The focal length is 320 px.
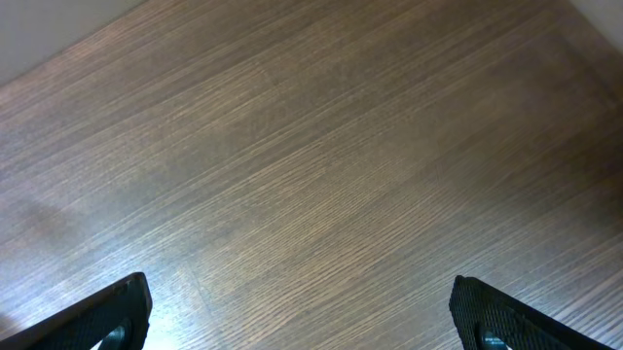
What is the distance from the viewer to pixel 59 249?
1.040 feet

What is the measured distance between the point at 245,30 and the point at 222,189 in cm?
17.8

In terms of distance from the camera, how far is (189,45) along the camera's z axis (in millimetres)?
350

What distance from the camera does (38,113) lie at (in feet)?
1.135

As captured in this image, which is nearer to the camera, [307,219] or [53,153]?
[307,219]

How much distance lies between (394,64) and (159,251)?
0.307 metres

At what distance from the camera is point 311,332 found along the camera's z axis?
28.9cm

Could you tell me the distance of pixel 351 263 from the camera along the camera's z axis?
29.8 centimetres

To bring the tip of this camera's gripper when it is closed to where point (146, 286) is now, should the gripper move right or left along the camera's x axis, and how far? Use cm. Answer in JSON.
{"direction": "left", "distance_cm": 4.8}

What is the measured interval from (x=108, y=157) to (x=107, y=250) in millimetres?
96

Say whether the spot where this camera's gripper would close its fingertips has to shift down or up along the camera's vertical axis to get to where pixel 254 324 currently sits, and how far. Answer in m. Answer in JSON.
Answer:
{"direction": "down", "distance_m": 0.106}

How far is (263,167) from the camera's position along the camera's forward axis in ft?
1.048

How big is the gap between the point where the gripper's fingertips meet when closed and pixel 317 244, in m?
0.211

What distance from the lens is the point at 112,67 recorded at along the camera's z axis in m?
0.351

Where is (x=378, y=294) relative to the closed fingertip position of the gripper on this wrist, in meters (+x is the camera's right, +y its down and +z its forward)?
(0.065, 0.077, 0.197)

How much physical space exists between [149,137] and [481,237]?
348mm

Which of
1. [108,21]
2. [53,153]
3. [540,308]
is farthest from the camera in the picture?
[108,21]

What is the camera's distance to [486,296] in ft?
0.258

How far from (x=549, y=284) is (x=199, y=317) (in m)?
0.326

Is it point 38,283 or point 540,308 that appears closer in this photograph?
point 540,308

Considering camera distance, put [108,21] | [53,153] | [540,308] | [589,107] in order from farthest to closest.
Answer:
[108,21] > [53,153] > [589,107] > [540,308]

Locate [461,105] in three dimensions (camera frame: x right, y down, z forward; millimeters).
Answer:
(156, -70, 319)

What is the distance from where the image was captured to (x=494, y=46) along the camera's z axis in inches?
12.96

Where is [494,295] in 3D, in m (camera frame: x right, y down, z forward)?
(0.045, 0.030, 0.077)

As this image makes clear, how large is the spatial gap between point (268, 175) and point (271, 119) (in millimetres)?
60

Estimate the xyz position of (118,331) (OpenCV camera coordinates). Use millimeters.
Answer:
(-48, 40, 79)

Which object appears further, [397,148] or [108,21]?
[108,21]
